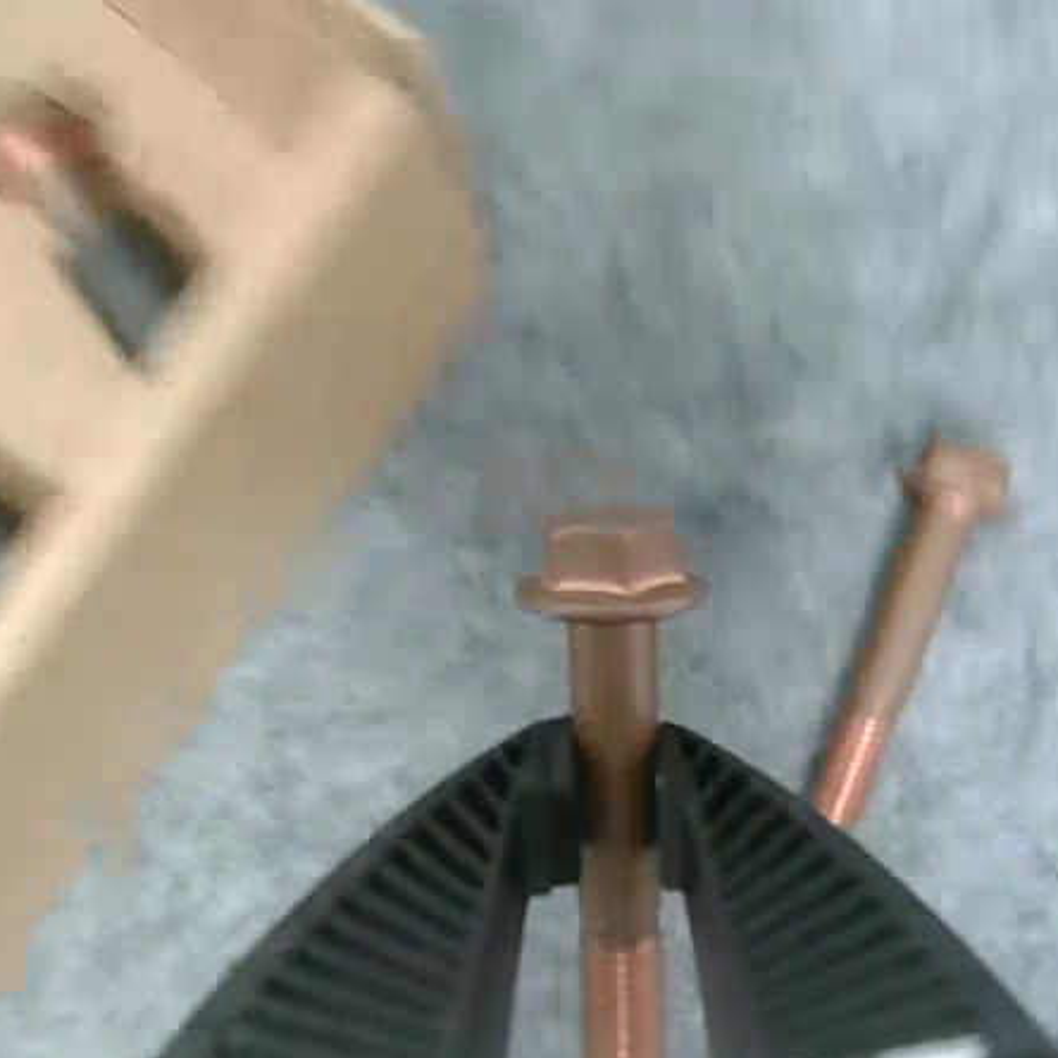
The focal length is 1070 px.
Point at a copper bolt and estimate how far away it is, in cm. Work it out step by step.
Location: (956, 482)
Edges: (822, 772), (974, 451)
Size in the image = sqrt((974 - 822)^2 + (772 - 451)^2) = 355 px
Actual size: about 6.0 cm
Distance from the camera = focal length * actual size / size in the image = 1070 * 6.0 / 355 = 18.1 cm
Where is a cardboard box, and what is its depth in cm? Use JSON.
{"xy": [175, 475], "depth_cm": 13.1}
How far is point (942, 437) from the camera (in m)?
0.192
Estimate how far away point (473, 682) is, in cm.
19.1
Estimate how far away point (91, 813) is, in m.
0.179
